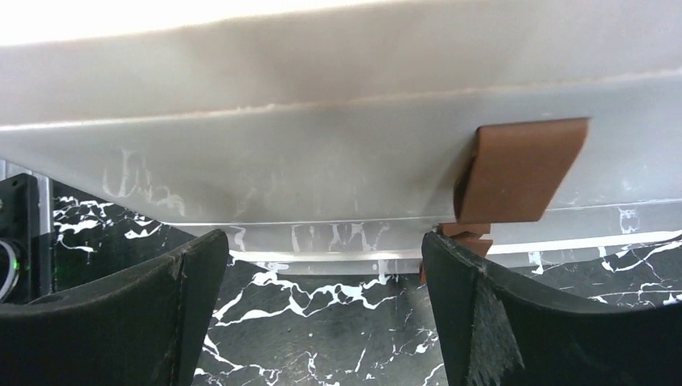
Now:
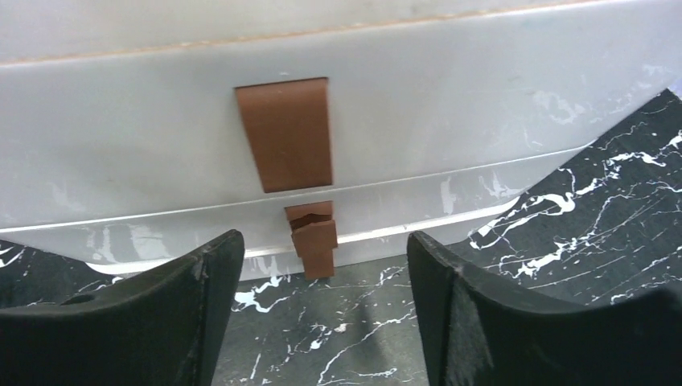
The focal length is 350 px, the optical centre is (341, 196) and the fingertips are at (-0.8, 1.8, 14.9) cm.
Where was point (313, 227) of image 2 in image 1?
[468, 242]
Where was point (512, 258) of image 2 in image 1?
[656, 287]
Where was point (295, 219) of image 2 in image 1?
[453, 235]
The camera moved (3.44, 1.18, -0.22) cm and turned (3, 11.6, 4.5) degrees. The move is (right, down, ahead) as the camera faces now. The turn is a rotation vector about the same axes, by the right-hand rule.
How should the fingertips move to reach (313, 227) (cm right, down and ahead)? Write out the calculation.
In image 1: (468, 242)
Lens distortion: small
With the camera's turn undone = (468, 242) rotated by (-3, -11.6, -4.5) degrees = (397, 251)
Disparity in x = 397 - 313 = 84 px
Pixels from centre = 397 - 341 = 56 px
Depth = (focal length * move right - pixels from centre * move ahead) / disparity = (350 * 3.44 - 56 * (-0.22)) / 84 = (1204 - (-12.32)) / 84 = 1216.32 / 84 = 14.5 cm
Right of the camera = (x - centre x) * depth / focal length = (313 - 341) * 14.5 / 350 = -1.2 cm
Down from the camera = (y - centre y) * depth / focal length = (227 - 196) * 14.5 / 350 = 1.3 cm
Offset = (right, down, depth) - fingertips = (-1.2, 1.3, 14.5) - (-0.8, 1.8, 14.9) = (-0.4, -0.5, -0.4) cm
Between the fingers? yes
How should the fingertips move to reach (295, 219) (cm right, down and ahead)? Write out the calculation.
In image 1: (453, 235)
Lens distortion: small
With the camera's turn undone = (453, 235) rotated by (-3, -11.6, -4.5) degrees = (382, 246)
Disparity in x = 382 - 295 = 87 px
Pixels from centre = 382 - 341 = 41 px
Depth = (focal length * move right - pixels from centre * move ahead) / disparity = (350 * 3.44 - 41 * (-0.22)) / 87 = (1204 - (-9.02)) / 87 = 1213.02 / 87 = 13.9 cm
Right of the camera = (x - centre x) * depth / focal length = (295 - 341) * 13.9 / 350 = -1.8 cm
Down from the camera = (y - centre y) * depth / focal length = (219 - 196) * 13.9 / 350 = 0.9 cm
Offset = (right, down, depth) - fingertips = (-1.8, 0.9, 13.9) - (-0.8, 1.8, 14.9) = (-1.0, -0.9, -1.0) cm
Between the fingers? maybe
